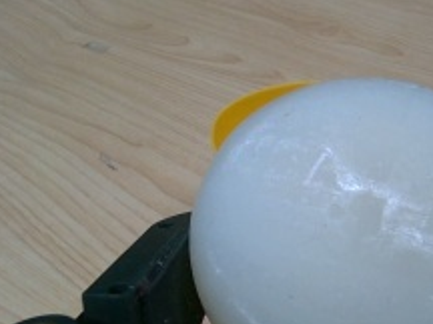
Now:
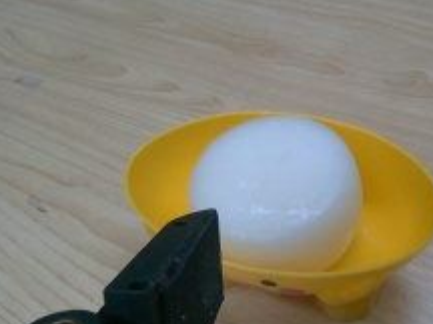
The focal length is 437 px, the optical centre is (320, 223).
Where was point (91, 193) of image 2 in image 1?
[158, 154]
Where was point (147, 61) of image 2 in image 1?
[210, 33]
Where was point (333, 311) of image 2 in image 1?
hidden
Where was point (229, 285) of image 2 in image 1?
hidden
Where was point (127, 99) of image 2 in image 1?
[191, 68]
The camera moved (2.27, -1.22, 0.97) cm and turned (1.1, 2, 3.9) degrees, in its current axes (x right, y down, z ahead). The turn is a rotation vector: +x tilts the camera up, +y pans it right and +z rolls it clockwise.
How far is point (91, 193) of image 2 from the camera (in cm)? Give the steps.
In image 1: (158, 154)
Lens distortion: small
Corrected for the turn = (158, 154) rotated by (-1.1, -2, -3.9) degrees = (137, 173)
Shift in x = 137 − 91 = 46 px
Pixels from centre = 137 − 320 = -183 px
Depth = (focal length × move right − pixels from centre × move ahead) / shift = (437 × 2.27 − (-183) × 0.97) / 46 = (991.99 − (-177.51)) / 46 = 1169.5 / 46 = 25.4 cm
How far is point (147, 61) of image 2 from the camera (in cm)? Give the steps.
In image 1: (210, 33)
Lens distortion: small
Corrected for the turn = (210, 33) rotated by (-1.1, -2, -3.9) degrees = (182, 49)
Shift in x = 182 − 147 = 35 px
Pixels from centre = 182 − 320 = -138 px
Depth = (focal length × move right − pixels from centre × move ahead) / shift = (437 × 2.27 − (-138) × 0.97) / 35 = (991.99 − (-133.86)) / 35 = 1125.85 / 35 = 32.2 cm
